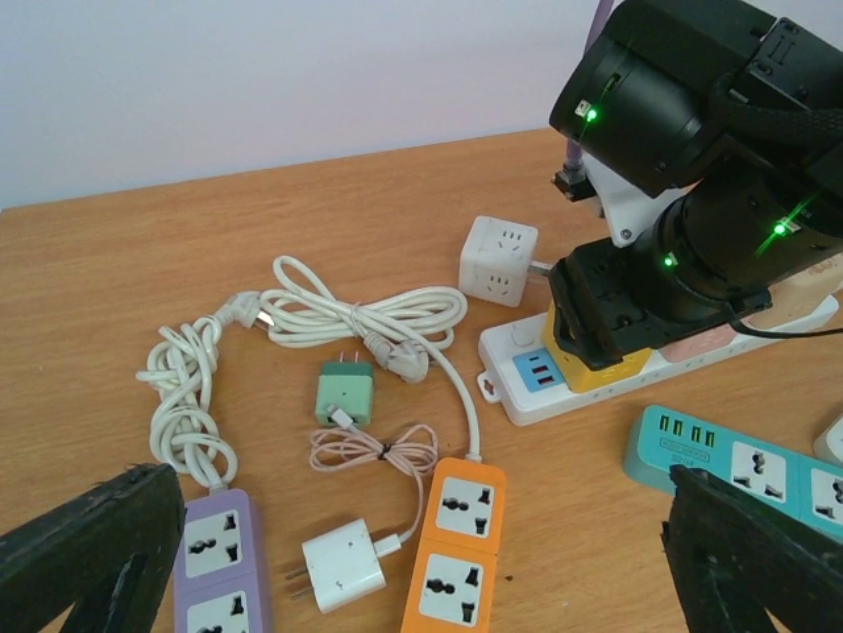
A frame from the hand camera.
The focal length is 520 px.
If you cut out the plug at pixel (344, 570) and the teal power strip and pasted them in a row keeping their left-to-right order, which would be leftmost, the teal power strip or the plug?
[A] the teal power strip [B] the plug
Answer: B
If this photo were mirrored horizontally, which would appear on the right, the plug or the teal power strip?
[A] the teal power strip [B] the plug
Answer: B
